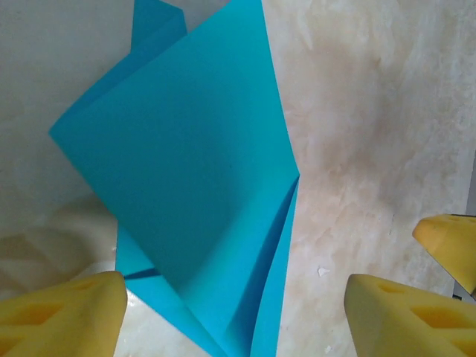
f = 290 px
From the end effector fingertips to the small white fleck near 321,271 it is 13 centimeters.
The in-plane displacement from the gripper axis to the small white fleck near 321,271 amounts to 6 centimeters right and 7 centimeters down.
